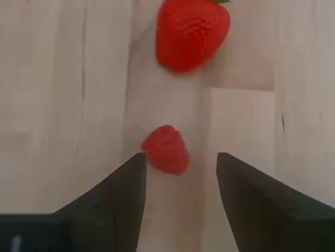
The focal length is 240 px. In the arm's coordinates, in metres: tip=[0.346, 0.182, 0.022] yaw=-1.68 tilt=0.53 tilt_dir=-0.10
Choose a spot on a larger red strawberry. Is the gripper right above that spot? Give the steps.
Larger red strawberry: pixel (192, 28)
Going straight down, the gripper lands at: (182, 160)
Offset right in the picture ~ 0.004 m
Offset up in the picture ~ 0.066 m
Picture right, in the arm's axes = (cos(yaw), sin(yaw)) = (cos(-1.68), sin(-1.68)) = (-0.109, -0.994)
Picture up, in the arm's axes = (-sin(yaw), cos(yaw)) = (0.994, -0.109)
Move = offset right * picture right + offset up * picture up = 0.004 * (-0.109, -0.994) + 0.066 * (0.994, -0.109) = (0.065, -0.011) m
Target = tip + move = (0.346, 0.182) + (0.065, -0.011) = (0.411, 0.171) m
Distance to move = sqrt(0.065**2 + (-0.011)**2) = 0.066 m
Lined up (within 0.02 m)? 0.066 >= 0.02, so no
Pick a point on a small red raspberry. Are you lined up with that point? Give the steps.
Small red raspberry: pixel (166, 149)
Going straight down, the gripper lands at: (182, 160)
Offset right in the picture ~ -0.009 m
Offset up in the picture ~ 0.005 m
Picture right, in the arm's axes = (cos(yaw), sin(yaw)) = (cos(-1.68), sin(-1.68)) = (-0.109, -0.994)
Picture up, in the arm's axes = (-sin(yaw), cos(yaw)) = (0.994, -0.109)
Move = offset right * picture right + offset up * picture up = -0.009 * (-0.109, -0.994) + 0.005 * (0.994, -0.109) = (0.006, 0.008) m
Target = tip + move = (0.346, 0.182) + (0.006, 0.008) = (0.352, 0.190) m
Distance to move = sqrt(0.006**2 + 0.008**2) = 0.010 m
Lined up (within 0.02 m)? 0.010 < 0.02, so yes
